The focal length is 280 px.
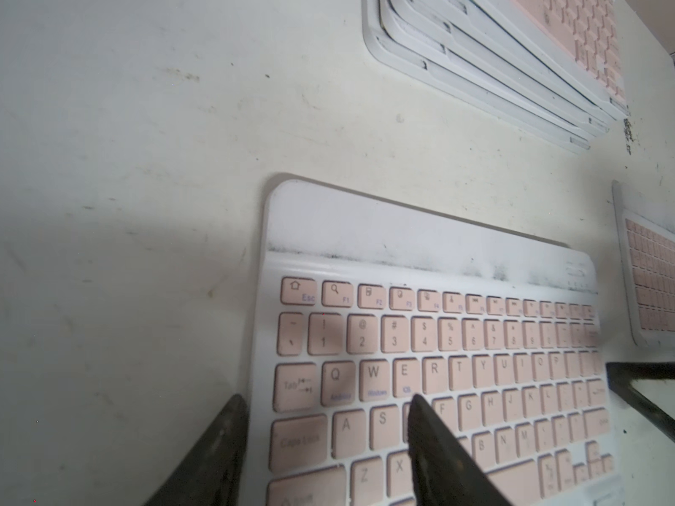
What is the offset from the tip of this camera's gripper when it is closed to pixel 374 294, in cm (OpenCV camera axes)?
(1.8, -3.4, 1.8)

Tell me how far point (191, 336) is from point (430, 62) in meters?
0.175

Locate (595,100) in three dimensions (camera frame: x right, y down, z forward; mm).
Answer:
(194, -107, 220)

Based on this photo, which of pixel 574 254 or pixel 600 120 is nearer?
pixel 574 254

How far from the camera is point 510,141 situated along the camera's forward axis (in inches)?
7.99

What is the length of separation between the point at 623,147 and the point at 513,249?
29.2 centimetres

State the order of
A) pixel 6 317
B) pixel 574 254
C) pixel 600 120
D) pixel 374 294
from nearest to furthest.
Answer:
pixel 6 317 → pixel 374 294 → pixel 574 254 → pixel 600 120

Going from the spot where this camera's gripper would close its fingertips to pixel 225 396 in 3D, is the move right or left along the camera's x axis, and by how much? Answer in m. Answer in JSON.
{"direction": "left", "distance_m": 0.033}

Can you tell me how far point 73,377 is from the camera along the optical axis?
72 millimetres

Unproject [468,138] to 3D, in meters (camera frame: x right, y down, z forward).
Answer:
(0.081, -0.067, 0.179)

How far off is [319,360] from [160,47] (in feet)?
0.374

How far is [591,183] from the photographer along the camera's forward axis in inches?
10.44

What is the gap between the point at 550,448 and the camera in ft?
0.498

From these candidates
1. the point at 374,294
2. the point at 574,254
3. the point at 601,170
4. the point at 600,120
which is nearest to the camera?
the point at 374,294

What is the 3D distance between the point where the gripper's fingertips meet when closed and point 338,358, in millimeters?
16

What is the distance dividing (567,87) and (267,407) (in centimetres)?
26.3

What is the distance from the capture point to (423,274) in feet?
0.423

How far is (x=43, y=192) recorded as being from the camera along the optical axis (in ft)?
0.241

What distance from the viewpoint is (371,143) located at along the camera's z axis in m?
0.138

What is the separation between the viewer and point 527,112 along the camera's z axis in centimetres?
20.8

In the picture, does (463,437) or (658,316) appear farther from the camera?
(658,316)

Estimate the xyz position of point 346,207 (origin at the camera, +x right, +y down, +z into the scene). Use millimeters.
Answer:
(4, -17, 115)

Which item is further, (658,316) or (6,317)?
(658,316)

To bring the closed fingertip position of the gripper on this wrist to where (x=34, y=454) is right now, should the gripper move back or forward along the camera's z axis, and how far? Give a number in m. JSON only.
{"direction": "back", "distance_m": 0.028}

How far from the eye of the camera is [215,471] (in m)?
0.068

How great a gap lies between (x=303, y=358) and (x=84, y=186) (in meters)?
0.082

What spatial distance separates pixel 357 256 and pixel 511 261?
99 mm
